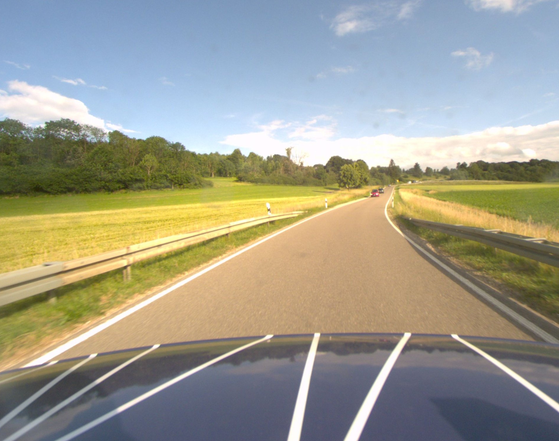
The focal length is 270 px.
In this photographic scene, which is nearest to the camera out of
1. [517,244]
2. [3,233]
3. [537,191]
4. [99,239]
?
[517,244]

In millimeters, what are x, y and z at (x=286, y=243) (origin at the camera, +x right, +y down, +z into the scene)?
(318, 803, 9474)

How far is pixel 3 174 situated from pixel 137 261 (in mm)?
110700

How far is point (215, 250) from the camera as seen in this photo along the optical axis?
8059 mm

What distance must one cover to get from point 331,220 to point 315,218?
143cm

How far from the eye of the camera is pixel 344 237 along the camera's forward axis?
10324mm

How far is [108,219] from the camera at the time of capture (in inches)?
1637

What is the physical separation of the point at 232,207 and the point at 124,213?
56.2 feet

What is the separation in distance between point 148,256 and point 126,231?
28.0m

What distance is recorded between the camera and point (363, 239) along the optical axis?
9720 millimetres

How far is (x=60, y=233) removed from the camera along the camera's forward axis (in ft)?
102

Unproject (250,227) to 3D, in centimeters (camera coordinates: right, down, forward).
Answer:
(-100, 25, 1037)

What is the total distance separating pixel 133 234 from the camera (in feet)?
91.1

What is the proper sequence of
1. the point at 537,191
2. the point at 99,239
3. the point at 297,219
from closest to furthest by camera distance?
the point at 297,219 → the point at 99,239 → the point at 537,191

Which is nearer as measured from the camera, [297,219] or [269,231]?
[269,231]

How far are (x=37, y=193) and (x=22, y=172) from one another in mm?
7106

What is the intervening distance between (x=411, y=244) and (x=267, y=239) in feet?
17.4

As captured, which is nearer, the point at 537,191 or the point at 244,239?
the point at 244,239

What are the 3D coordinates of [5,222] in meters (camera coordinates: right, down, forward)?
(-37.31, -0.02, 43.34)

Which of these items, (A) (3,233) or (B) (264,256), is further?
(A) (3,233)

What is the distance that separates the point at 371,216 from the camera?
1836cm

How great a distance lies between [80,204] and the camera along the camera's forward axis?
7392 cm

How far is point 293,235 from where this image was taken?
11311 mm
